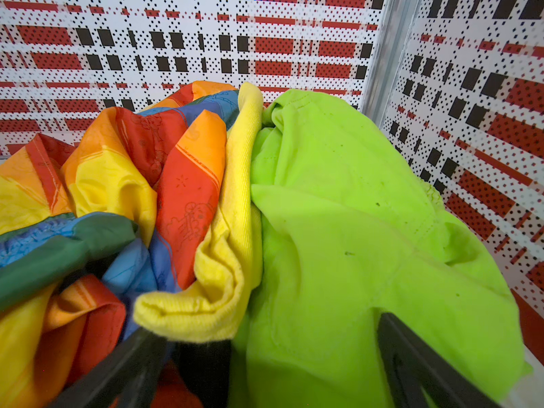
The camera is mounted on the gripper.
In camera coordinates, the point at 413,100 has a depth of 374 millimeters.
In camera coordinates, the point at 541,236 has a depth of 223 millimeters.
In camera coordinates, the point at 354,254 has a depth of 112 millimeters.
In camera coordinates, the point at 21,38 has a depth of 352 millimeters.
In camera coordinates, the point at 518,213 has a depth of 240 millimeters.
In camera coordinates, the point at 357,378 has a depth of 95 millimeters.
